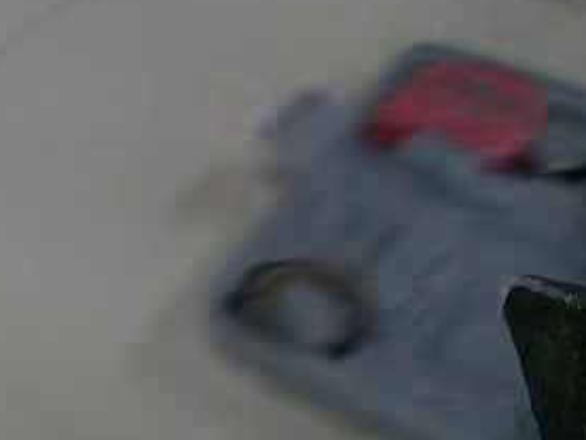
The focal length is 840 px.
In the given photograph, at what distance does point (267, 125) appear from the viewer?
327 millimetres

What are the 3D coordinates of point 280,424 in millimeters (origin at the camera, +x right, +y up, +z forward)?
(-4, -63, 261)

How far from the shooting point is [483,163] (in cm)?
34.6

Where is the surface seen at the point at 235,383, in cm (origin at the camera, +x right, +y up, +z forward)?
(-1.9, -5.3, 26.9)

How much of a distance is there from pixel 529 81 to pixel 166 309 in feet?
0.647

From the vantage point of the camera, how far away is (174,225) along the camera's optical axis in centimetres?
32.0

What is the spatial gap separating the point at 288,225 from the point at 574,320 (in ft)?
0.726

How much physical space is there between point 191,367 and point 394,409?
0.066 m

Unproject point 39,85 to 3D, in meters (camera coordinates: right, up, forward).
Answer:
(-0.121, 0.065, 0.385)

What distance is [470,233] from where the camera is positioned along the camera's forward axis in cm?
32.5

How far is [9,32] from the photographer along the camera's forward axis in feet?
1.365

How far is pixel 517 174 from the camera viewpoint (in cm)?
35.2

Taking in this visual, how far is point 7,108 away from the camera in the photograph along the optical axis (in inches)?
14.56

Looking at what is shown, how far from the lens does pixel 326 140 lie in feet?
1.106

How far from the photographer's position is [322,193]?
1.078ft

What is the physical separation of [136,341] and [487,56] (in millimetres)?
243
